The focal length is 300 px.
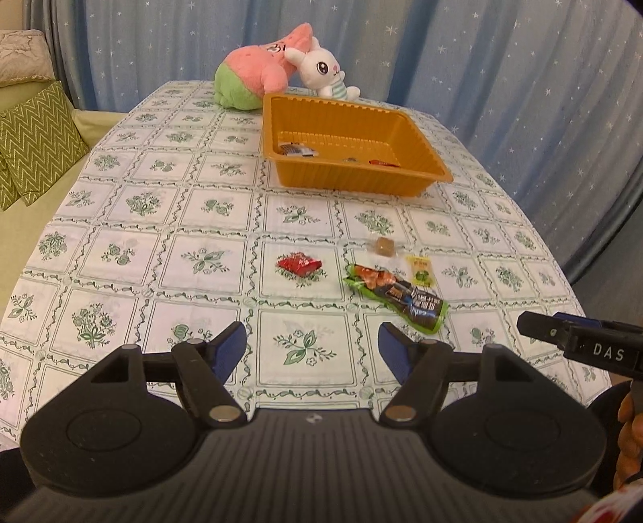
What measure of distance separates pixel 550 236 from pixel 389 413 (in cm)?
144.6

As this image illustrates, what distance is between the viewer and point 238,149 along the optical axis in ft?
1.471

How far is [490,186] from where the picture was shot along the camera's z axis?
54.4 cm

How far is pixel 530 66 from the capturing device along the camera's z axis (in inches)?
24.19

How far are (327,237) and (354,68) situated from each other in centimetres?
65.8

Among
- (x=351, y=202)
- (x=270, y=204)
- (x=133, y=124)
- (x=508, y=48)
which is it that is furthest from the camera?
(x=508, y=48)

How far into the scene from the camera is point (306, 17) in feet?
2.222

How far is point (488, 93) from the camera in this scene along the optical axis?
2.468ft

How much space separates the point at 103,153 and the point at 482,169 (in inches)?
30.25

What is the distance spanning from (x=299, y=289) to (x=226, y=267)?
7.8 cm

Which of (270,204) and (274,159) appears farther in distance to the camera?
(270,204)

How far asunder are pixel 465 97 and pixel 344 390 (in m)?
0.960

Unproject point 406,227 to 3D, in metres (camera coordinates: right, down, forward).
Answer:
(0.126, -0.037, 0.394)

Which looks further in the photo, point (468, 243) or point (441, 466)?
point (468, 243)

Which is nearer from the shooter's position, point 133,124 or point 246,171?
point 246,171

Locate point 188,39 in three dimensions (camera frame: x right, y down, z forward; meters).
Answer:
(-0.414, -0.711, 0.738)

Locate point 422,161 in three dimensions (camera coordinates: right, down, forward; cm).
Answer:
(17.8, -15.3, 45.2)

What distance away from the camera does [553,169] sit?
884mm

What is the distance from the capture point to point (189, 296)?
0.871ft

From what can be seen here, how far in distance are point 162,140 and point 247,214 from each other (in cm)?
23.7

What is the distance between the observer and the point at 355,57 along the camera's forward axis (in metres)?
0.729

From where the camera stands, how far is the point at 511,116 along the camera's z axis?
76.0 centimetres

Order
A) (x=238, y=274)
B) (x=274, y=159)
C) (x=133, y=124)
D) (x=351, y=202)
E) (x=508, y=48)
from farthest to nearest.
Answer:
1. (x=508, y=48)
2. (x=133, y=124)
3. (x=351, y=202)
4. (x=274, y=159)
5. (x=238, y=274)
